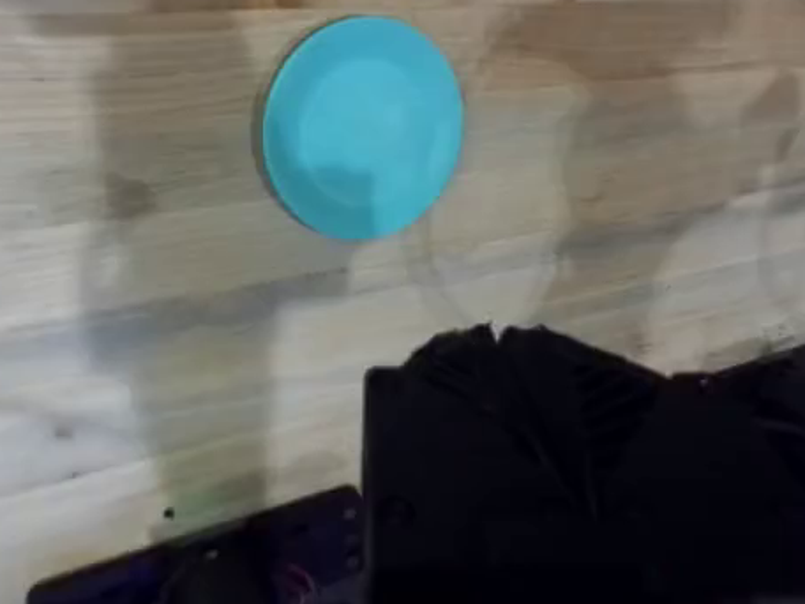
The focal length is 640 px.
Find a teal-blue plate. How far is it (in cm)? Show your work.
Location: (359, 126)
Edge pixels: (282, 206), (439, 48)
Apparent size = sqrt((439 - 282)^2 + (206 - 48)^2) = 223 px
Actual size ≈ 11.8 cm
Depth = focal length * actual size / apparent size = 640 * 11.8 / 223 = 33.9 cm
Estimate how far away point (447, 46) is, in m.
0.352
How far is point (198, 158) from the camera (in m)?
0.319
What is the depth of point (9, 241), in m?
0.298
